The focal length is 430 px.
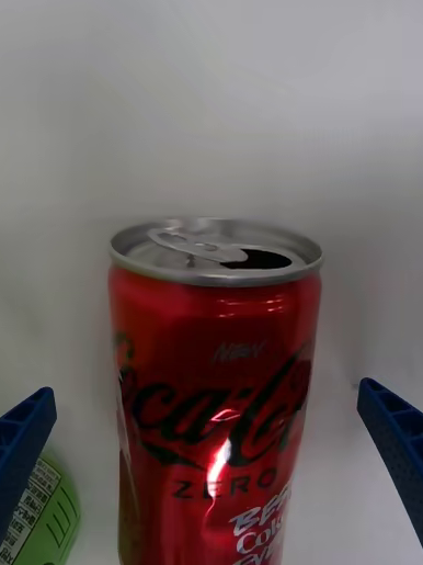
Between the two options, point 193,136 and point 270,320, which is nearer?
point 270,320

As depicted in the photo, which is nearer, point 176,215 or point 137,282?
point 137,282

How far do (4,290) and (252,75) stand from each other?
10.9 centimetres

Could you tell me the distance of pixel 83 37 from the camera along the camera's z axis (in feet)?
0.393

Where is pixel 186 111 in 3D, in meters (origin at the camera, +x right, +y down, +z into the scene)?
(-0.007, -0.050, 0.124)

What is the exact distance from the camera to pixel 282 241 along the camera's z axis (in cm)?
13.1

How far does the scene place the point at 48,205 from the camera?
0.453 ft

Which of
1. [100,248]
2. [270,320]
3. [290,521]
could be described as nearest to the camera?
[270,320]

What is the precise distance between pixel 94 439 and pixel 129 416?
0.246 ft

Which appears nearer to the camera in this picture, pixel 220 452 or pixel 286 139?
pixel 220 452

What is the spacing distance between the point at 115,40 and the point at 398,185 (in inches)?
3.61

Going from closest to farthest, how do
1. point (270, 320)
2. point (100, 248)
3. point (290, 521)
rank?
point (270, 320) < point (100, 248) < point (290, 521)

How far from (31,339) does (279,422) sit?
9.9cm

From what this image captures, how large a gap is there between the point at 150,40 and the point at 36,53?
0.034m

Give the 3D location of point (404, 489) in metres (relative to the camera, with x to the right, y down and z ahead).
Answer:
(0.050, 0.054, 0.113)

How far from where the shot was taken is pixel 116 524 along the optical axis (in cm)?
18.4

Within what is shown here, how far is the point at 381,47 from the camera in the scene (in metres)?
0.113

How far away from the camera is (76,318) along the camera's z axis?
0.497 feet

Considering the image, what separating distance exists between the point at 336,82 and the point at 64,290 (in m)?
0.108

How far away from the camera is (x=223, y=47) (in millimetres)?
117

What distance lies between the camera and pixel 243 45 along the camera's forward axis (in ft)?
0.382

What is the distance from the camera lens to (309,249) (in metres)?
0.130

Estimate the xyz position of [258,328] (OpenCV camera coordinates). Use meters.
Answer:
(0.010, 0.009, 0.089)
